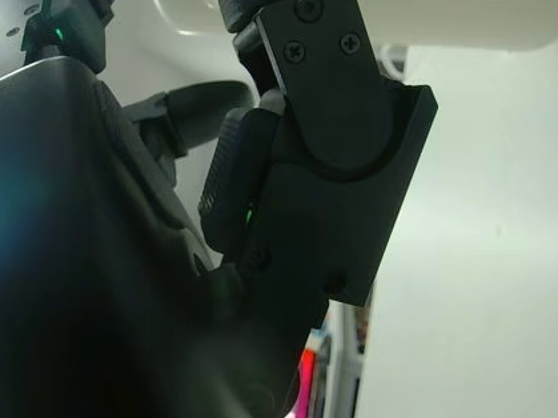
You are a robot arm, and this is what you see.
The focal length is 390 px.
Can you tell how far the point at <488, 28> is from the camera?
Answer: around 147 millimetres
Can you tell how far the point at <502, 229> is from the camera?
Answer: around 219 millimetres
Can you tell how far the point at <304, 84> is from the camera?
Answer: around 69 millimetres
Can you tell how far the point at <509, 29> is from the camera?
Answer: around 147 millimetres
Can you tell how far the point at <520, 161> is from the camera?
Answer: around 207 millimetres
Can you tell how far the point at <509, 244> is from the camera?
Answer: around 210 millimetres
